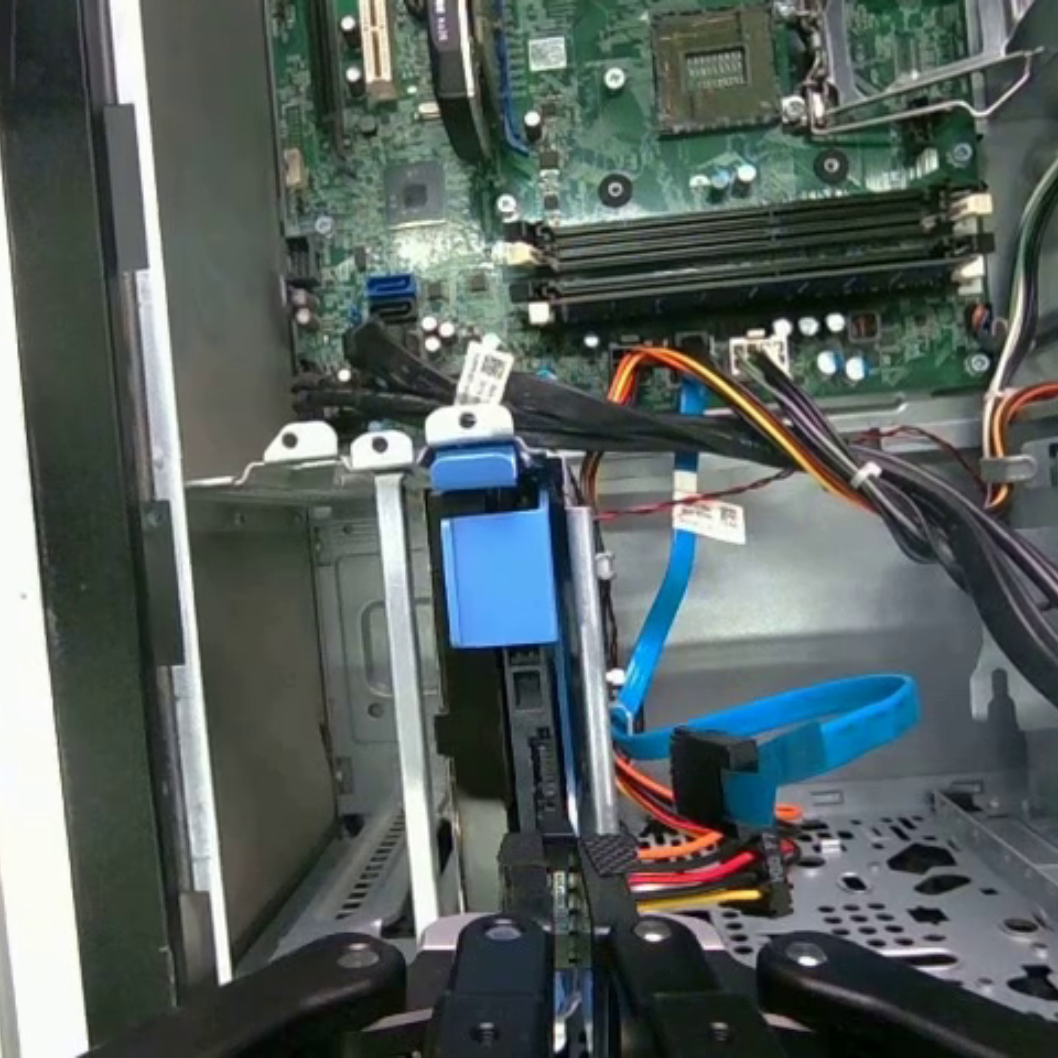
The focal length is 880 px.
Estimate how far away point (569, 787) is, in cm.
18.1
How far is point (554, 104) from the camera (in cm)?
31.0
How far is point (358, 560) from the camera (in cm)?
33.1
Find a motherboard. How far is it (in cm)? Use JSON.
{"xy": [578, 181], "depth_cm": 31.0}
